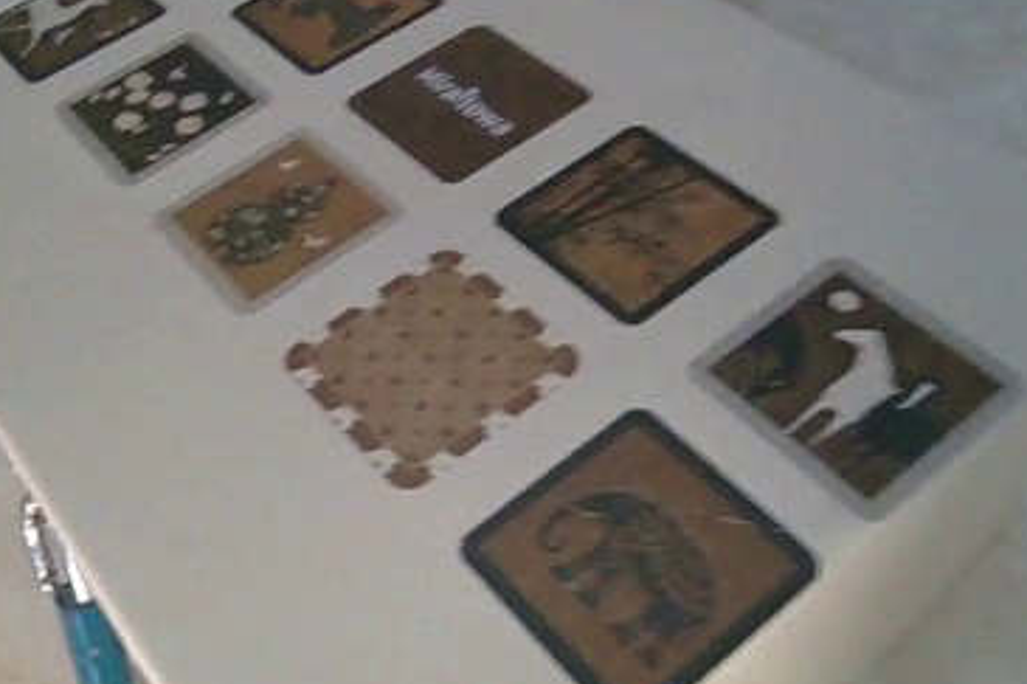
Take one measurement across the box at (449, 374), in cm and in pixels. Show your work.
True size ≈ 17.3 cm
Endpoints: (99, 596), (888, 96)
Size in pixels = √((888 − 99)² + (596 − 96)²) = 934 px
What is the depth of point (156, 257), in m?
0.220
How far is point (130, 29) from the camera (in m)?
0.271
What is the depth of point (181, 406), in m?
0.195
